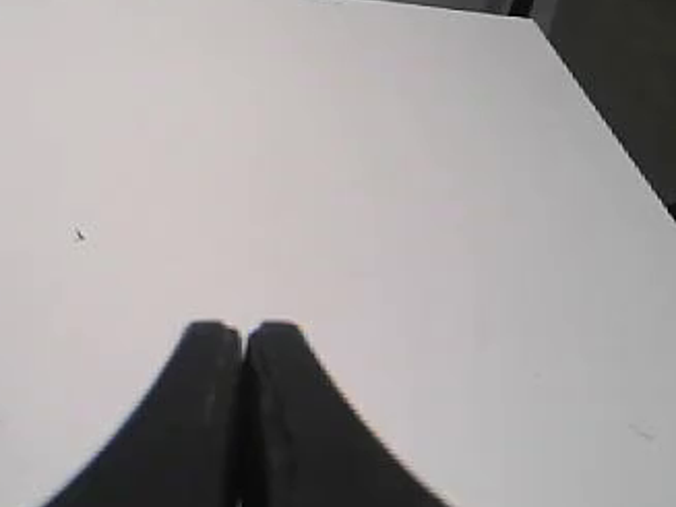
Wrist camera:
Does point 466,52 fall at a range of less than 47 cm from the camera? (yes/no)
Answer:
no
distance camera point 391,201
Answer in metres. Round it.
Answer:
I'd estimate 0.50 m.
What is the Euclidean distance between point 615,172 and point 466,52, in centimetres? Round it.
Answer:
Around 14 cm, point to point.
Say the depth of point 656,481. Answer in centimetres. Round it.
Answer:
About 39 cm.
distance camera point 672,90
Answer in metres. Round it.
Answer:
Estimated at 2.50 m.
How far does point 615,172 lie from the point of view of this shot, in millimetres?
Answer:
573 mm from the camera.
